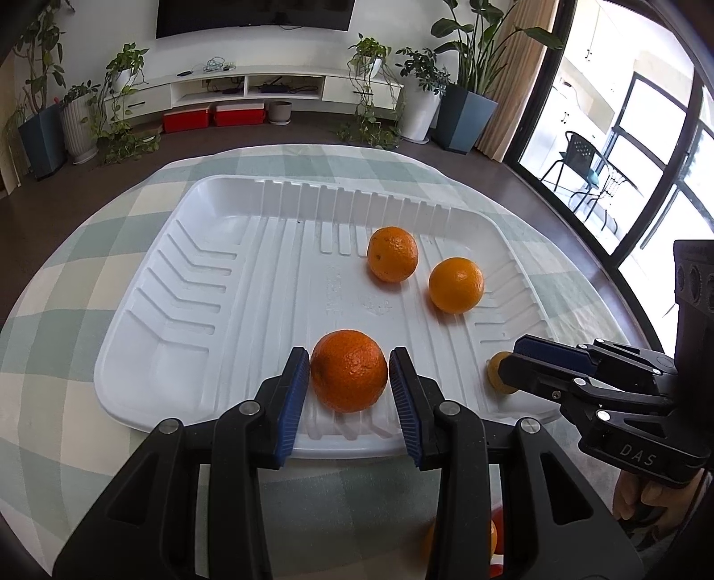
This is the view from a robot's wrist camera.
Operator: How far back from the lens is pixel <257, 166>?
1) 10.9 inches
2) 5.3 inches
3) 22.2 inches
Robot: 1)
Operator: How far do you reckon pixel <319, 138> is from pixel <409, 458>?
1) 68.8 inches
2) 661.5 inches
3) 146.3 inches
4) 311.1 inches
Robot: 1)
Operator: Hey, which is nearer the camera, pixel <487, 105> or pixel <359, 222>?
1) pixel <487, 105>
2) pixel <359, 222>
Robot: 2)
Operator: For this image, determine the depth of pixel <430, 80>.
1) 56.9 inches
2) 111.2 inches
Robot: 1)
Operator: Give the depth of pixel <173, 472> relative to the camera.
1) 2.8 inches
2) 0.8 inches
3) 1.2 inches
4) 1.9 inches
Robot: 4)
